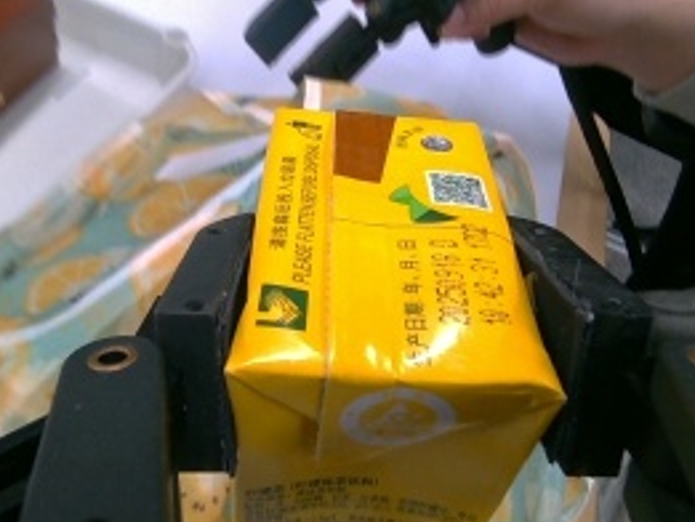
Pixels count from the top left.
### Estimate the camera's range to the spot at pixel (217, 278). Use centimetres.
7.9 centimetres

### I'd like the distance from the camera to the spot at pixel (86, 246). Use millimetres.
224 millimetres

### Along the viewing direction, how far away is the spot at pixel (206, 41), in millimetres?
417 millimetres

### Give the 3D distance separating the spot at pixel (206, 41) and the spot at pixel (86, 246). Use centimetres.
24.8 centimetres

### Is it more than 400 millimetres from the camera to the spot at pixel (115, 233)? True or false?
False

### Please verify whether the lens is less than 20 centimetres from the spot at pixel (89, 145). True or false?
False

